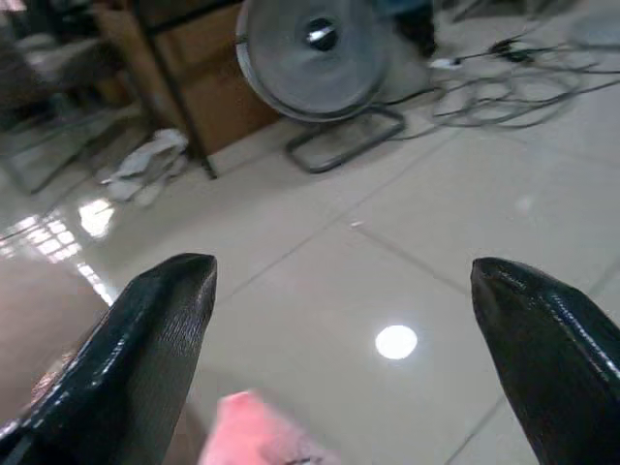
What's the z-distance of the spot at column 511, row 387 from the camera (cm)? Just the number.
8.5
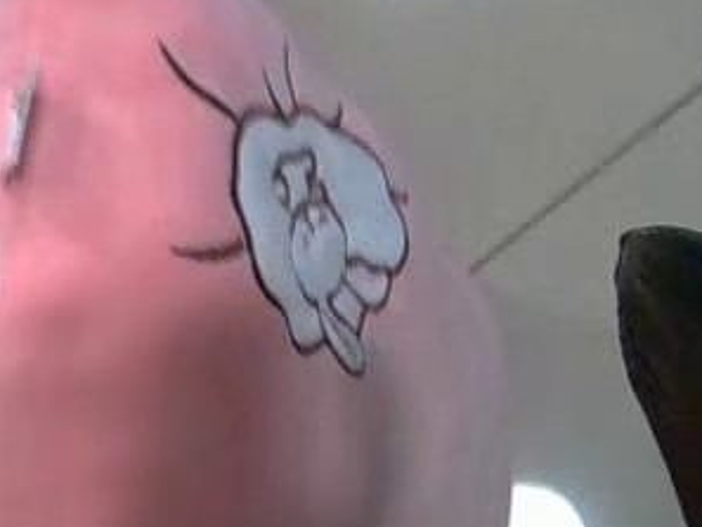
What's the z-distance of the spot at column 369, row 211 from the camera (cm)? Just the number.
23.5
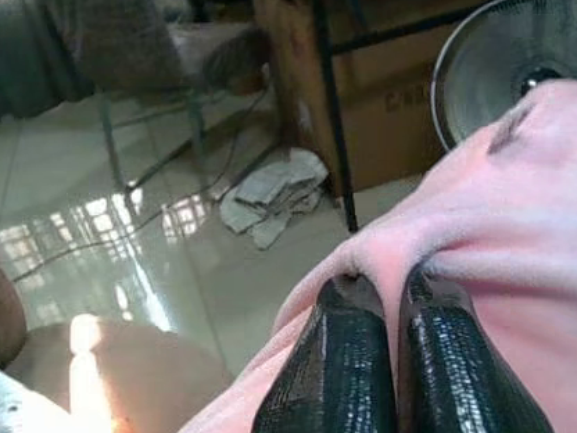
What's the z-distance of the spot at column 237, row 219 from the camera (cm)? Just the number.
151.6
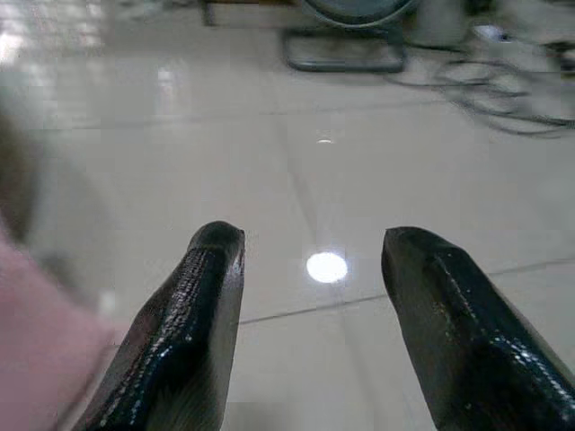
What's the z-distance of the spot at column 297, row 373 from the camera (cm)? Just the number.
56.7
